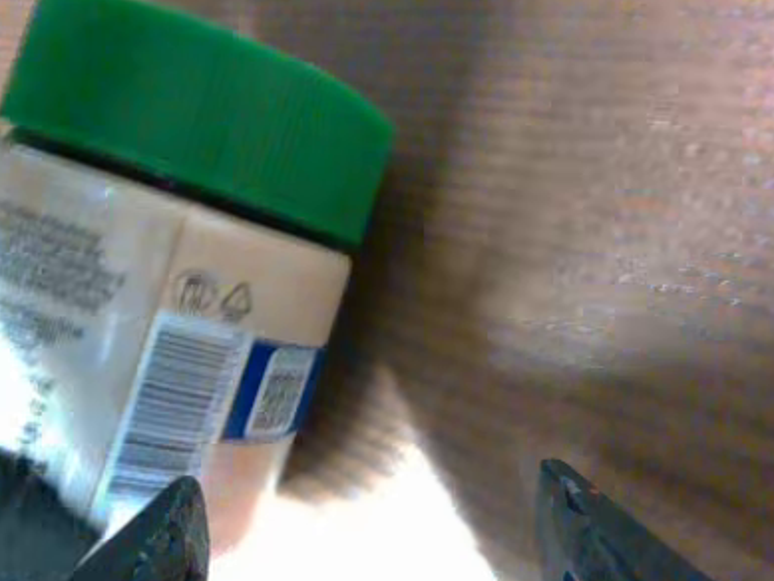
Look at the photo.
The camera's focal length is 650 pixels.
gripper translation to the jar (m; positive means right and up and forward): (-0.027, +0.041, +0.013)
